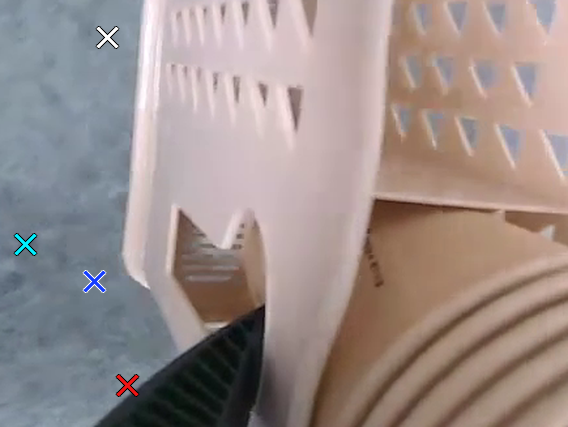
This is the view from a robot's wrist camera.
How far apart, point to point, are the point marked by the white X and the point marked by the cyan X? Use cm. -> 9 centimeters.
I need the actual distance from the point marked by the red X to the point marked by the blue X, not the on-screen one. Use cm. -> 6 centimeters.
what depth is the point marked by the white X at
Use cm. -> 25 centimeters.
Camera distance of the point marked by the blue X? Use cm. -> 27 centimeters.
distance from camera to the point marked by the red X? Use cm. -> 29 centimeters.
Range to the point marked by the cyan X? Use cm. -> 26 centimeters.
